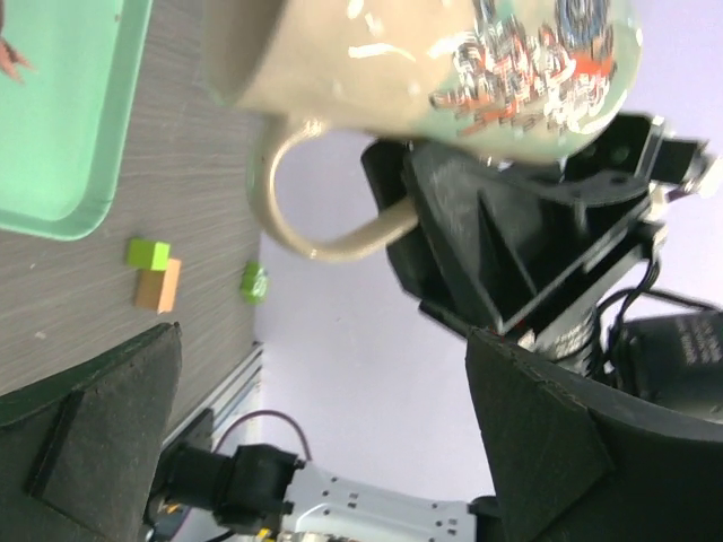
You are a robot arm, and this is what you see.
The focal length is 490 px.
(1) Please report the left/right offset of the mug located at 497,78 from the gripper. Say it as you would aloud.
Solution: five centimetres right
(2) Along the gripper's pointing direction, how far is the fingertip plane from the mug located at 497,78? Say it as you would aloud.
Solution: five centimetres
